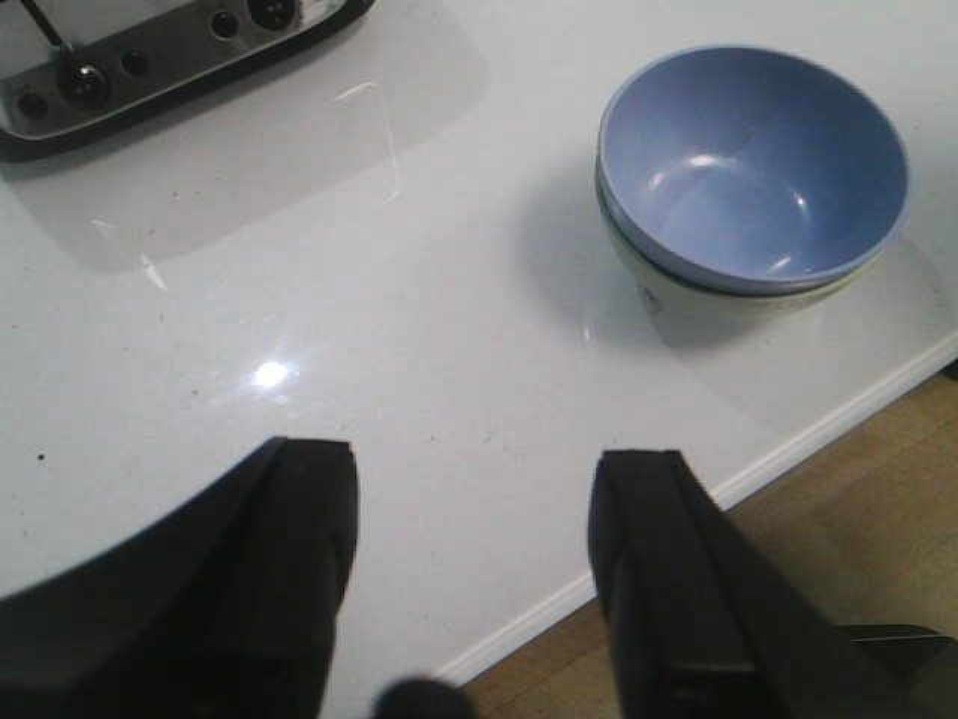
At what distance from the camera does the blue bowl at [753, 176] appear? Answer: 377 mm
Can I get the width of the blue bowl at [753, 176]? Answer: 131 mm
